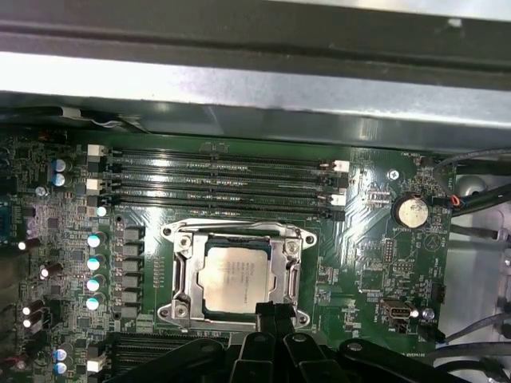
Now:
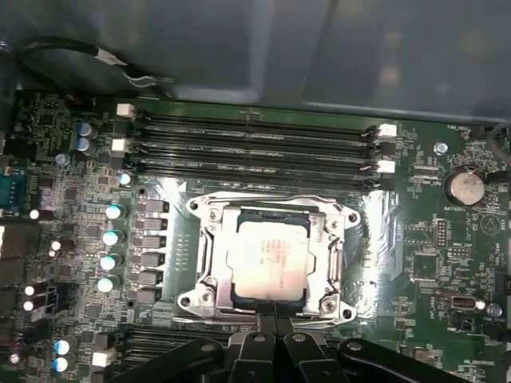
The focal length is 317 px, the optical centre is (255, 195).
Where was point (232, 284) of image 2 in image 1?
[203, 300]
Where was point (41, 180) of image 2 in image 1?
[24, 210]
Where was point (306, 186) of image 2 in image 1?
[269, 211]
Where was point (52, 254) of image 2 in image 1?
[42, 278]
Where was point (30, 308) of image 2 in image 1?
[29, 325]
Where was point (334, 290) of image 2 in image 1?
[291, 303]
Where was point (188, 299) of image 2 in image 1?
[166, 311]
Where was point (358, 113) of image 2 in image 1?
[317, 143]
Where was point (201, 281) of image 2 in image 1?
[176, 297]
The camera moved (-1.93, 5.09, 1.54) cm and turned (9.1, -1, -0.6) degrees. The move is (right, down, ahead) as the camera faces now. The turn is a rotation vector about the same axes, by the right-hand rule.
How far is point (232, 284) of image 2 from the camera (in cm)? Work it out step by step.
In image 1: (203, 300)
Lens distortion: small
With the camera's turn undone = (203, 300) rotated by (-9.1, 1, 0.6) degrees = (204, 359)
Shift in y = 359 − 284 = 75 px
Pixels from centre = 359 − 195 = 164 px
Depth = (focal length × move down − pixels from centre × move ahead) ÷ shift = (317 × 5.09 − 164 × 1.54) ÷ 75 = (1613.53 − 252.56) ÷ 75 = 1360.97 ÷ 75 = 18.1 cm
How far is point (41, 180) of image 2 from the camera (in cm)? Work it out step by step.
In image 1: (24, 210)
Lens distortion: small
With the camera's turn undone = (24, 210) rotated by (-9.1, 1, 0.6) degrees = (28, 258)
Shift in y = 258 − 180 = 78 px
Pixels from centre = 258 − 195 = 63 px
Depth = (focal length × move down − pixels from centre × move ahead) ÷ shift = (317 × 5.09 − 63 × 1.54) ÷ 78 = (1613.53 − 97.02) ÷ 78 = 1516.51 ÷ 78 = 19.4 cm
